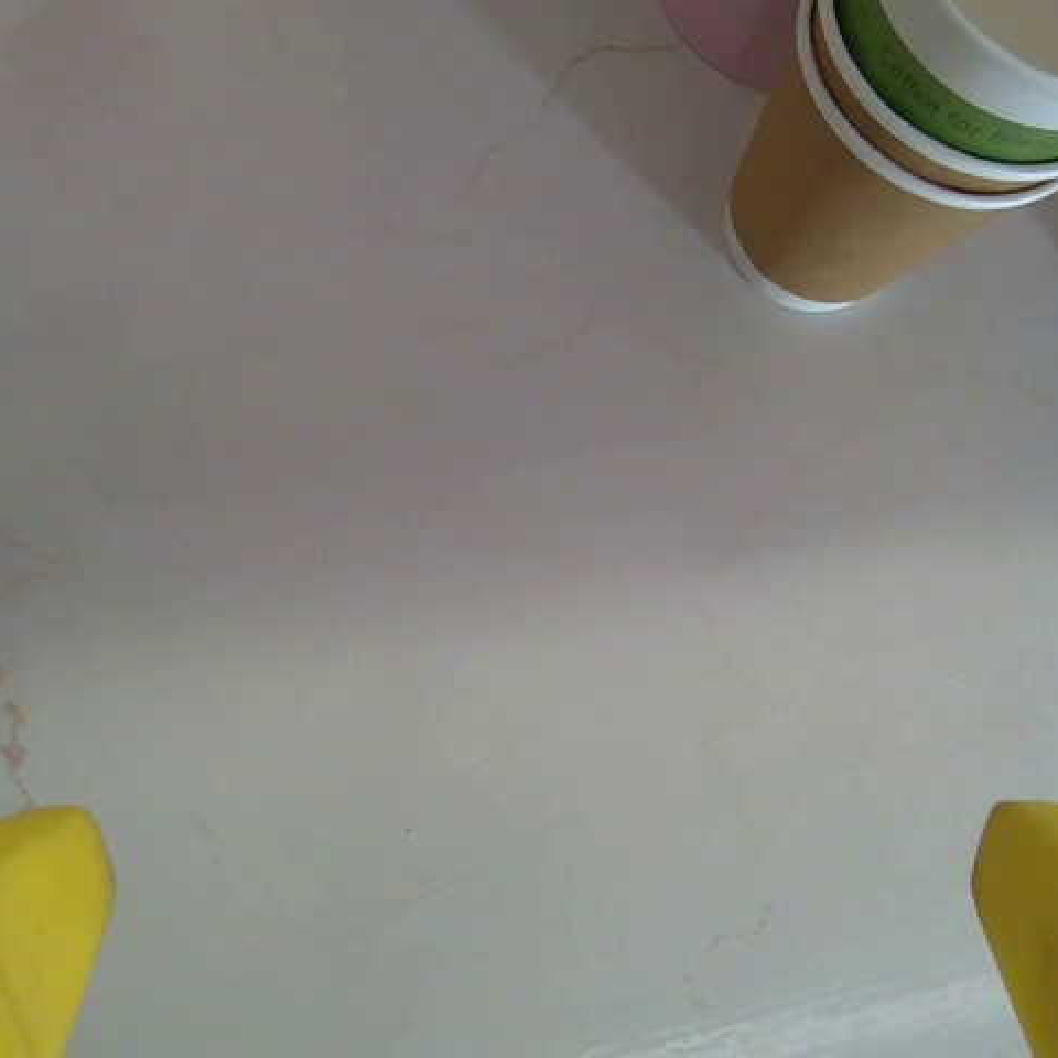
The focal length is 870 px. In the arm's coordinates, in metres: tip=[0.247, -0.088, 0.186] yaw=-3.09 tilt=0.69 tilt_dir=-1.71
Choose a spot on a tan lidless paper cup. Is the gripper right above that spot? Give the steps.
Tan lidless paper cup: pixel (829, 219)
Going straight down, the gripper lands at: (451, 775)
Gap right in the image ≈ 0.102 m
Gap up in the image ≈ 0.152 m
Image right, in the arm's axes = (cos(yaw), sin(yaw)) = (cos(-3.09), sin(-3.09)) = (-0.999, -0.052)
Image up, in the arm's axes = (-sin(yaw), cos(yaw)) = (0.052, -0.999)
Move = gap right * image right + gap up * image up = 0.102 * (-0.999, -0.052) + 0.152 * (0.052, -0.999) = (-0.094, -0.157) m
Goal = tip + move = (0.247, -0.088) + (-0.094, -0.157) = (0.153, -0.245) m
Distance to move = sqrt((-0.094)^2 + (-0.157)^2) = 0.183 m
Lined up (within 0.02 m)? 0.183 >= 0.02, so no
